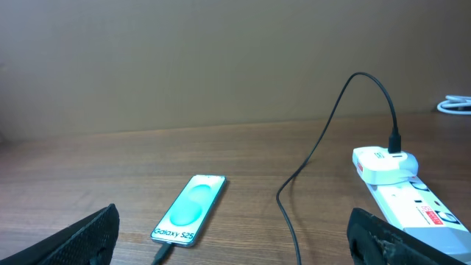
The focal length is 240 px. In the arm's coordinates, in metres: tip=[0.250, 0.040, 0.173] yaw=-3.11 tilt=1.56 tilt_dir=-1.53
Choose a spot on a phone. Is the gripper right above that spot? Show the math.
Phone: pixel (179, 227)
Where the gripper would land: below the picture
Error right in the picture ≈ -0.108 m
Error up in the picture ≈ 0.175 m
Picture right, in the arm's axes = (cos(yaw), sin(yaw)) = (cos(-3.11), sin(-3.11)) = (-1.000, -0.032)
Picture up, in the arm's axes = (-sin(yaw), cos(yaw)) = (0.032, -1.000)
Move = error right · picture right + error up · picture up = -0.108 · (-1.000, -0.032) + 0.175 · (0.032, -1.000) = (0.114, -0.172) m
Target = tip + move = (0.250, 0.040) + (0.114, -0.172) = (0.364, -0.132) m
Distance to move = √(0.114² + (-0.172)²) = 0.206 m
Lined up (within 0.02 m)? 0.206 ≥ 0.02, so no
